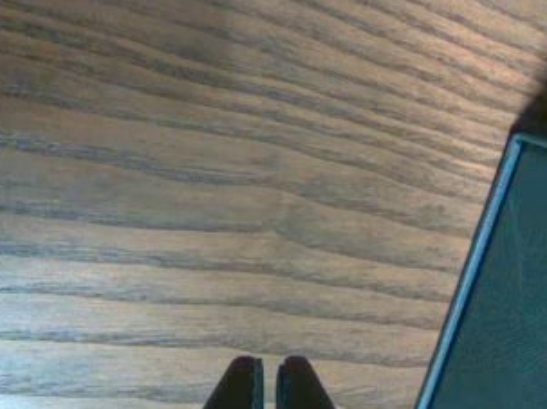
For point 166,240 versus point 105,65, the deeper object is point 166,240.
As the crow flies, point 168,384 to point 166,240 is 41 millimeters.
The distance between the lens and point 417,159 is 162 millimeters.
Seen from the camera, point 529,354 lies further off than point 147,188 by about 46 millimeters.
